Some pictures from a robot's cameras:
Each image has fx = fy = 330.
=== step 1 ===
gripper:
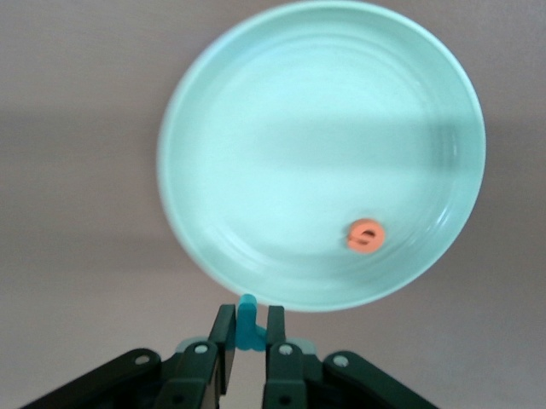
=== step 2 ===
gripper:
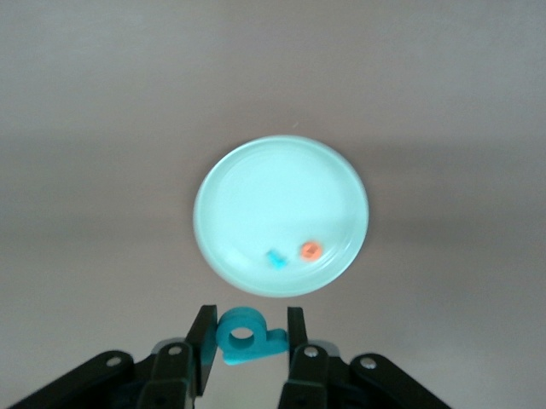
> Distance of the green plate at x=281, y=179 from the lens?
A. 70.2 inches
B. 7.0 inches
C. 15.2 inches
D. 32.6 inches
C
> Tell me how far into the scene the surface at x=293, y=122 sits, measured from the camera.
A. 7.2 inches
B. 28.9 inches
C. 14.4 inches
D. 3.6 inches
C
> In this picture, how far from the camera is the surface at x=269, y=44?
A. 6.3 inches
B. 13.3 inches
B
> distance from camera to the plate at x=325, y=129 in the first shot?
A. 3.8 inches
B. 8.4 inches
B
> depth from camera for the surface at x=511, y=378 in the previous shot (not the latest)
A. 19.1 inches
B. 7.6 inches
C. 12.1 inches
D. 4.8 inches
C
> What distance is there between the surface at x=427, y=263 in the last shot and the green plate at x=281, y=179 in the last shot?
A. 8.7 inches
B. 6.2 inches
A
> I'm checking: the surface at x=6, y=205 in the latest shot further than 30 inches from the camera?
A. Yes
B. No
B
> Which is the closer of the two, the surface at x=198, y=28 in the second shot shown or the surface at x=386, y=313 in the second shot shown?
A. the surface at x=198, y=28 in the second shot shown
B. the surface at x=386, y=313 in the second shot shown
A
